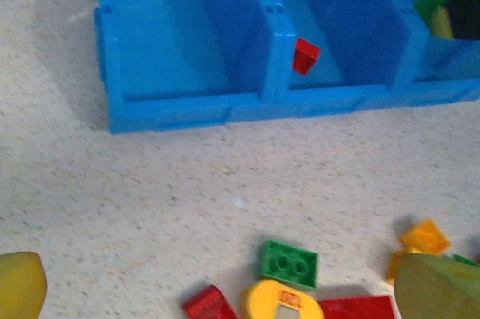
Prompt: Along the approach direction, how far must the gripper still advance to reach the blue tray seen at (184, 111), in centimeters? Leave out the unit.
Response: 23.7

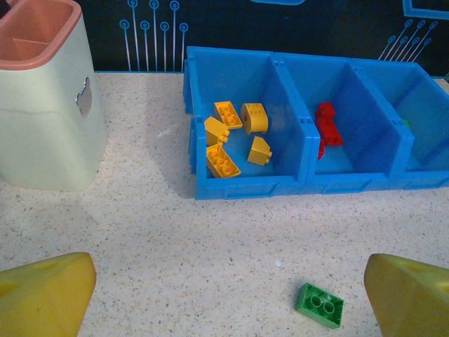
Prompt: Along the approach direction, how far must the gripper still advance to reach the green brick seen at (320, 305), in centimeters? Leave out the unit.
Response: 14.7

